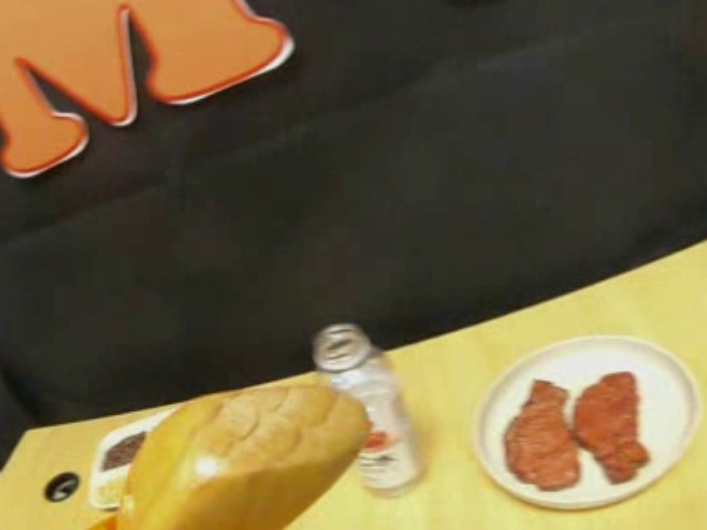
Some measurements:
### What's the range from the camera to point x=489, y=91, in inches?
24.4 inches.

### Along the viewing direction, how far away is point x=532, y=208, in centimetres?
69.6 centimetres.

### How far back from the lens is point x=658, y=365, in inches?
20.6 inches.

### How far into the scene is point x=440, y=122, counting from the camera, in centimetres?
63.8 centimetres.

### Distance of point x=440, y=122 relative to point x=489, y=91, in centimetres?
7.0 centimetres.

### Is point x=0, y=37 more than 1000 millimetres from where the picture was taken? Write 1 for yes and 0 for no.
0

